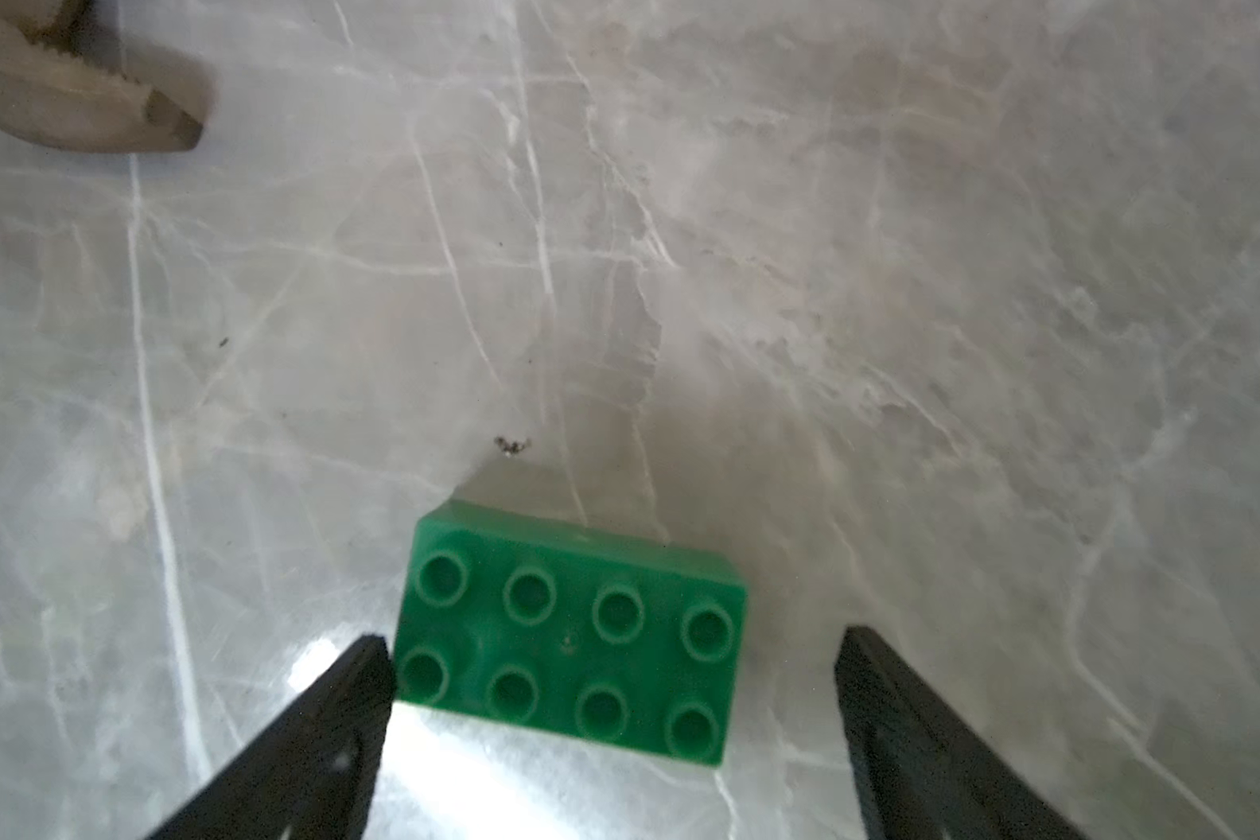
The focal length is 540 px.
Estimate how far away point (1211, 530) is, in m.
0.119
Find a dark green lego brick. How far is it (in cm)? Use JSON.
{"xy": [565, 629], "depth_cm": 9.7}
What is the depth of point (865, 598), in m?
0.118
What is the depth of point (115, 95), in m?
0.112
